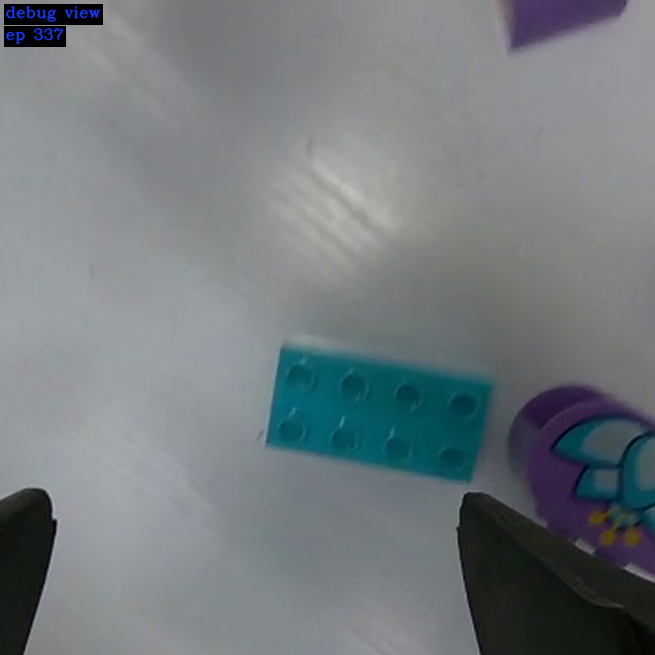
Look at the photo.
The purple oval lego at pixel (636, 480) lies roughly 4.4 inches from the fingertips.
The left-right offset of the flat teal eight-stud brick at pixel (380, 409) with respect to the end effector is 1.4 inches to the right.
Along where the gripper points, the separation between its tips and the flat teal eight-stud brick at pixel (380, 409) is 2.2 inches.
